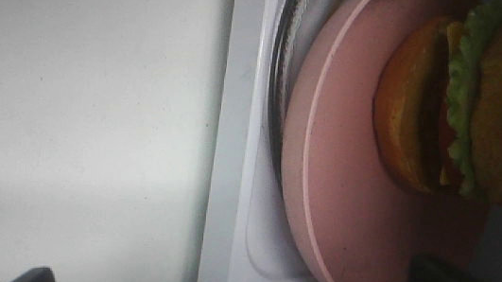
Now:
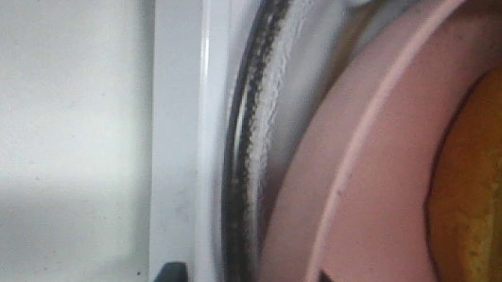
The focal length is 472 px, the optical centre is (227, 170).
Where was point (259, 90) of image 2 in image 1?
[292, 17]
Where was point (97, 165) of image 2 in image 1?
[197, 56]
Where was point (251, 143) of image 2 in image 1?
[287, 42]
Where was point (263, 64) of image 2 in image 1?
[295, 4]
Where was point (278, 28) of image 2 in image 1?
out of view
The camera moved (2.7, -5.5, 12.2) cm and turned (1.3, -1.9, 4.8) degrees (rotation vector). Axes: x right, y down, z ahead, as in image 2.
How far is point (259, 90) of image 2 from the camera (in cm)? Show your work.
Match in image 1: (292, 17)
Lens distortion: small
With the camera's turn undone = (292, 17) rotated by (-1.3, 1.9, -4.8) degrees = (295, 23)
Shift in y = 23 - 90 = -67 px
Pixels from centre = 23 - 170 = -147 px
Depth = (focal length × move down - pixels from centre × move ahead) / shift = (472 × (-5.5) - (-147) × 12.2) / (-67) = (-2596 - (-1793.4)) / (-67) = -802.6 / (-67) = 12.0 cm
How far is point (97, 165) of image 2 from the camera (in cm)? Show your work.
Match in image 1: (197, 56)
Lens distortion: small
With the camera's turn undone = (197, 56) rotated by (-1.3, 1.9, -4.8) degrees = (204, 70)
Shift in x = 204 - 97 = 107 px
Pixels from centre = 204 - 227 = -23 px
Depth = (focal length × move right - pixels from centre × move ahead) / shift = (472 × 2.7 - (-23) × 12.2) / 107 = (1274.4 - (-280.6)) / 107 = 1555 / 107 = 14.5 cm
